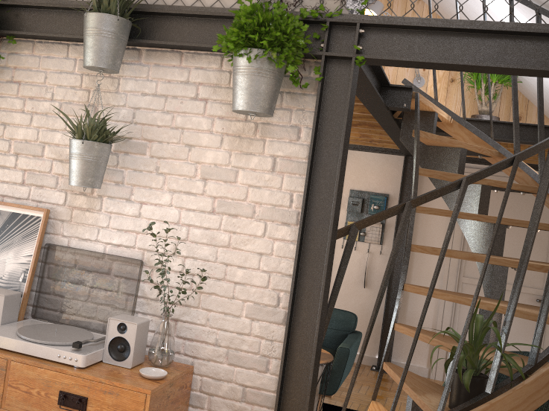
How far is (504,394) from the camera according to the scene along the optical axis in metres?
2.89

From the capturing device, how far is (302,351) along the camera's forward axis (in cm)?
277

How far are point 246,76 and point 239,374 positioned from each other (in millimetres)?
1272

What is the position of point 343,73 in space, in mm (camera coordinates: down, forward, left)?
(-551, 2741, -288)

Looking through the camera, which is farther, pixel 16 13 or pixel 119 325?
pixel 16 13

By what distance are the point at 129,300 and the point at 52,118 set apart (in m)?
0.96

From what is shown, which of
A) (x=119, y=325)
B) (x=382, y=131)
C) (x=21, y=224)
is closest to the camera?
(x=119, y=325)

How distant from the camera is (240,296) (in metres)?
2.88

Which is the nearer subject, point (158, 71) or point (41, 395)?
point (41, 395)

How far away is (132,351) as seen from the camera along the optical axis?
2715 mm

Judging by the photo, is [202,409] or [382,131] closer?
[202,409]

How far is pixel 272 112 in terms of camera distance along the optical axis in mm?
2670

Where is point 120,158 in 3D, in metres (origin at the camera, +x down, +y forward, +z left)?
(-0.22, 3.05, 0.72)

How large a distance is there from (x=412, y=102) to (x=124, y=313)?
2.25m

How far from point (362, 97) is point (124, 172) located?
1.42 metres

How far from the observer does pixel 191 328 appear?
2.94m

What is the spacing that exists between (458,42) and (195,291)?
153cm

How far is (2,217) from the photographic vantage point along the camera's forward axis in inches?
124

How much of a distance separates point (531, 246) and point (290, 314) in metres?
1.13

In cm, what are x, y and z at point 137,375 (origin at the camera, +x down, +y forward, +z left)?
(68, 265, 55)

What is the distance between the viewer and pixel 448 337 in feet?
11.9

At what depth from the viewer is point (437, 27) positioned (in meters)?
2.60

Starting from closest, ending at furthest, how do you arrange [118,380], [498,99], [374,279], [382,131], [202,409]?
[118,380], [202,409], [382,131], [498,99], [374,279]
